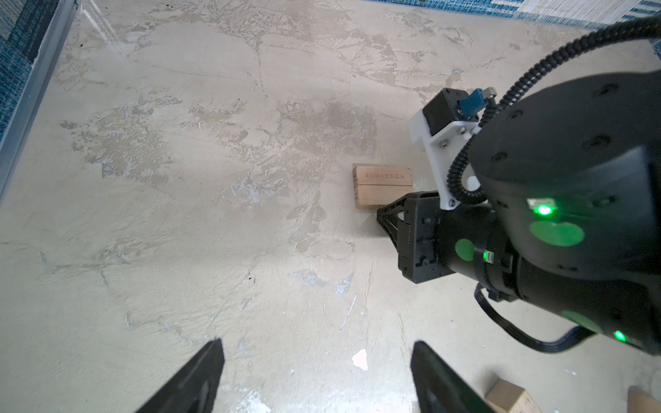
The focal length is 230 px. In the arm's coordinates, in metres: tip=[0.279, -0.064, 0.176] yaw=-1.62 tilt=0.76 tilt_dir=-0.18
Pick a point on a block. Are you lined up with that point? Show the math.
Block: at (508, 398)
Spot straight below the gripper: (295, 295)
Error right in the picture ≈ 0.217 m
Error up in the picture ≈ -0.092 m
Picture right, in the arm's axes = (cos(yaw), sin(yaw)) = (cos(-1.62), sin(-1.62)) = (-0.049, -0.999)
Picture up, in the arm's axes = (-sin(yaw), cos(yaw)) = (0.999, -0.049)
Move = error right × picture right + error up × picture up = 0.217 × (-0.049, -0.999) + (-0.092) × (0.999, -0.049) = (-0.103, -0.212) m
Goal = tip + move = (0.279, -0.064) + (-0.103, -0.212) = (0.176, -0.276) m
Length of the move = √((-0.103)² + (-0.212)²) = 0.236 m
Lined up (within 0.02 m)? 0.236 ≥ 0.02, so no
